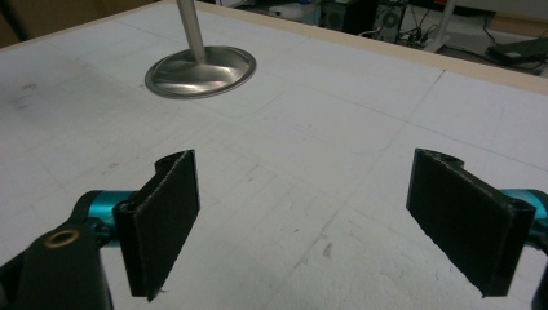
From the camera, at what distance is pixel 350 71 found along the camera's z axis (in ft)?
1.17

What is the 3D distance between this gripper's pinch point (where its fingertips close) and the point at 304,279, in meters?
0.09

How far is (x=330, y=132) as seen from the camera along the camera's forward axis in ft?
0.89

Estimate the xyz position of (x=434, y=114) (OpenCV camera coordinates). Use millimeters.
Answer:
(164, -41, 284)

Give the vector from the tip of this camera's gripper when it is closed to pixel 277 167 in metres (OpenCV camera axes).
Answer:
(-0.006, 0.004, 0.129)

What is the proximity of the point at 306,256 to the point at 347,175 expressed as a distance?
0.08m

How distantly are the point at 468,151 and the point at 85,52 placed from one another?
0.54 metres

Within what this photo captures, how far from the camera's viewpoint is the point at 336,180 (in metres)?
0.23

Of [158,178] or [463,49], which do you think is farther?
[463,49]

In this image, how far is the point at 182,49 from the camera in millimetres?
439

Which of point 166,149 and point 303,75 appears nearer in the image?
point 166,149

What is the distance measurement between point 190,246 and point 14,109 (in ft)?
1.03

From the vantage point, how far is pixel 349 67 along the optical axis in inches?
14.33

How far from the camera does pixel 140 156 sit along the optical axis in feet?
0.85

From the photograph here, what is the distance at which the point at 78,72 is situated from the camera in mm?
397

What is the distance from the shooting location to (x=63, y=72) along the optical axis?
1.311ft

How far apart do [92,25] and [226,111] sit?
1.449 feet

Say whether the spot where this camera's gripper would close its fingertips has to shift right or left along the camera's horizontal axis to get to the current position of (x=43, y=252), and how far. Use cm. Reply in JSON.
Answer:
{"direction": "left", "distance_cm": 5.3}

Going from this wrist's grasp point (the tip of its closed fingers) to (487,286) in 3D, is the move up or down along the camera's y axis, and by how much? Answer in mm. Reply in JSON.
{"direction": "down", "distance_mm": 26}

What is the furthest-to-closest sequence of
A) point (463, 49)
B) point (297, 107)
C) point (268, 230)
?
point (463, 49)
point (297, 107)
point (268, 230)

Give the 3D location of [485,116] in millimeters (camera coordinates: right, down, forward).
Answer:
(210, -37, 276)

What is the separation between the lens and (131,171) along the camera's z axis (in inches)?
9.73

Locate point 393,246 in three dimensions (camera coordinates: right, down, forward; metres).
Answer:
(0.079, 0.060, 0.183)

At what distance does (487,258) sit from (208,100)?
300 mm

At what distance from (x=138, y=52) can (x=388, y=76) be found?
0.37m

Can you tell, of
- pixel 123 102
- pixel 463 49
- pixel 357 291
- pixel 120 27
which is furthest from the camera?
pixel 463 49

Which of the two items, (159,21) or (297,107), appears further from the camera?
(159,21)
